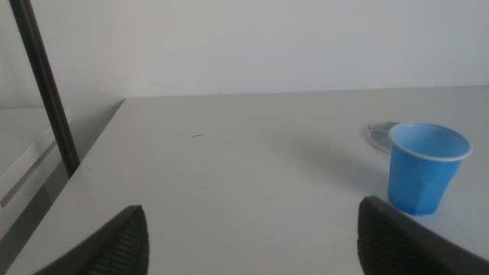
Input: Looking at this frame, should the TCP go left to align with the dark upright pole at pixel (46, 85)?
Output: Yep.
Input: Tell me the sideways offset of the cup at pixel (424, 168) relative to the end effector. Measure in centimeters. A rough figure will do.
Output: 16cm to the right.
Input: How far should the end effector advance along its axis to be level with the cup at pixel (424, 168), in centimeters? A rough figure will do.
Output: Approx. 18cm.
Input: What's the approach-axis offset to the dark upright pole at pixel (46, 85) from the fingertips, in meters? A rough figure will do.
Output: Approx. 0.29m.
